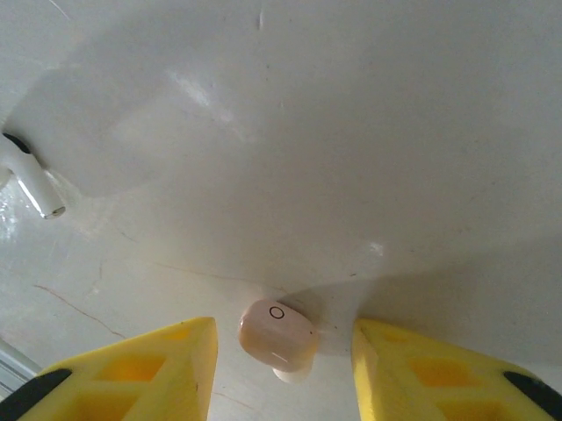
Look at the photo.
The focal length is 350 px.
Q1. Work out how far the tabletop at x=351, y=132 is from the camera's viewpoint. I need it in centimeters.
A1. 6.5 cm

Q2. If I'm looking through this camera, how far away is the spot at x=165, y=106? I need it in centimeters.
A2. 7.5 cm

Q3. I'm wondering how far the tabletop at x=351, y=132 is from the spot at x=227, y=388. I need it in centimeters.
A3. 10.6 cm

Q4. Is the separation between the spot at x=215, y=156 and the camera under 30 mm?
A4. No

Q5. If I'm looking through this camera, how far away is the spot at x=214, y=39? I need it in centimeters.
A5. 6.4 cm

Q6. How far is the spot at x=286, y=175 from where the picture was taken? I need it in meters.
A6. 0.074 m

